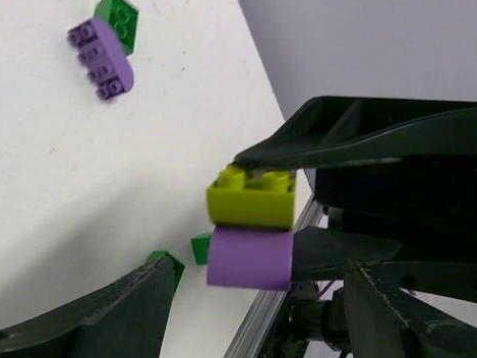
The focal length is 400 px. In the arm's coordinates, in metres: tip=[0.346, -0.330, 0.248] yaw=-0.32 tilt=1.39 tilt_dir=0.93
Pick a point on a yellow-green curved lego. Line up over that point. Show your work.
Yellow-green curved lego: at (241, 199)
Where the gripper would land: (246, 267)
Error right in the image ≈ -0.008 m
Error up in the image ≈ 0.025 m
Image right, in the arm's axes = (cos(yaw), sin(yaw)) = (cos(-0.32), sin(-0.32)) = (0.949, -0.315)
Image up, in the arm's axes = (-sin(yaw), cos(yaw)) = (0.315, 0.949)
Move = error right × image right + error up × image up = -0.008 × (0.949, -0.315) + 0.025 × (0.315, 0.949) = (0.000, 0.026) m
Goal = tip + move = (0.346, -0.330) + (0.000, 0.026) = (0.346, -0.304) m
Length of the move = √(0.000² + 0.026²) = 0.026 m
Lined up before moving (within 0.02 m)? 0.026 ≥ 0.02, so no
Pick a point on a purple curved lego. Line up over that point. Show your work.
Purple curved lego: at (250, 258)
Where the gripper would land: (246, 267)
Error right in the image ≈ 0.002 m
Error up in the image ≈ 0.004 m
Image right, in the arm's axes = (cos(yaw), sin(yaw)) = (cos(-0.32), sin(-0.32)) = (0.949, -0.315)
Image up, in the arm's axes = (-sin(yaw), cos(yaw)) = (0.315, 0.949)
Move = error right × image right + error up × image up = 0.002 × (0.949, -0.315) + 0.004 × (0.315, 0.949) = (0.003, 0.003) m
Goal = tip + move = (0.346, -0.330) + (0.003, 0.003) = (0.349, -0.327) m
Length of the move = √(0.003² + 0.003²) = 0.004 m
Lined up before moving (within 0.02 m)? 0.004 < 0.02, so yes
